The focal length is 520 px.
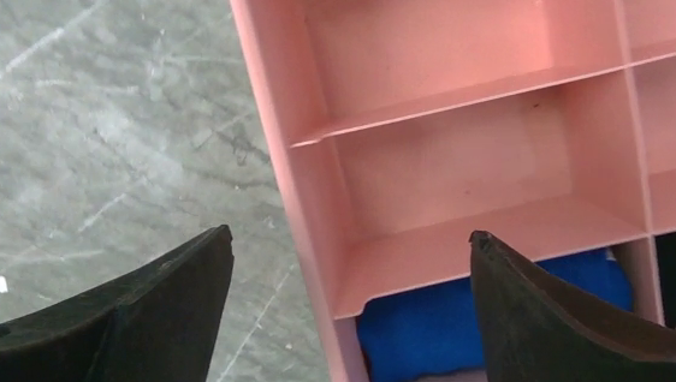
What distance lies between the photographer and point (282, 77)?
0.565 feet

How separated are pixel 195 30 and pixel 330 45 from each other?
6.0 cm

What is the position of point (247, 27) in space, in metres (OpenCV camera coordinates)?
(-0.026, -0.047, 0.150)

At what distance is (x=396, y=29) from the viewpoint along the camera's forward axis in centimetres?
23.0

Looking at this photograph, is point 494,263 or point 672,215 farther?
point 672,215

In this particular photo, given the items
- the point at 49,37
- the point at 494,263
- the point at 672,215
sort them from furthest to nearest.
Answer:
the point at 49,37 → the point at 672,215 → the point at 494,263

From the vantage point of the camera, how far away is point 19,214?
25.6 centimetres

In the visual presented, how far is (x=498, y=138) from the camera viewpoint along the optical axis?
0.781 feet

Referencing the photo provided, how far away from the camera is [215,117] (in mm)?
242

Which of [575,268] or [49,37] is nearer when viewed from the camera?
[575,268]

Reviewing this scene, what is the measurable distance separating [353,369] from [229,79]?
13.6cm

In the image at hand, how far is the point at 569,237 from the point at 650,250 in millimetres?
27

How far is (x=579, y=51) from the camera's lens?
0.649 feet

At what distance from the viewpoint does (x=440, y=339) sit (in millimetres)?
202

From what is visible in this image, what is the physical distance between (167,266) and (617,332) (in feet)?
0.285

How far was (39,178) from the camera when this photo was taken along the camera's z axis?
9.90 inches

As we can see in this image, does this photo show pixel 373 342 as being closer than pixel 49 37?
Yes

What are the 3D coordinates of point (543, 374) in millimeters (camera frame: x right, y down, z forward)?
(34, 31, 86)

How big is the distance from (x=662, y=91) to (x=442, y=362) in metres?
0.159

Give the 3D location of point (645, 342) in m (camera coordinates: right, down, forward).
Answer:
(0.041, 0.020, 0.068)

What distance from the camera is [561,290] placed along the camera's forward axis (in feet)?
0.317

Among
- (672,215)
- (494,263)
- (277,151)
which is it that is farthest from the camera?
(672,215)

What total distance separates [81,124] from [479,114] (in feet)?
0.601
